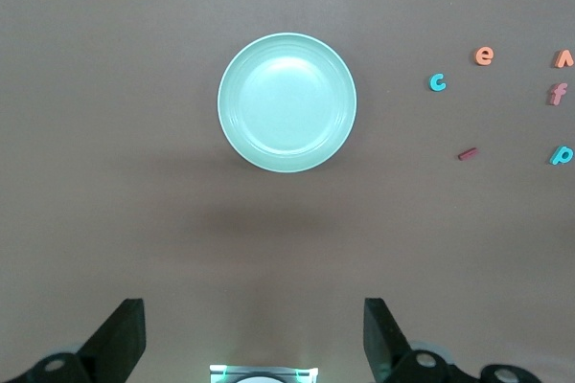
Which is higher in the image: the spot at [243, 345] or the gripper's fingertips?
the gripper's fingertips
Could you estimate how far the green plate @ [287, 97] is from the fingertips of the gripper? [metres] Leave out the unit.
0.414
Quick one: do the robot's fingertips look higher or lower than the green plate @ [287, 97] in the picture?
lower
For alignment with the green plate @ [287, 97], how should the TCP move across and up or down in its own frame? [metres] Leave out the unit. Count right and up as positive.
0.023, 0.129
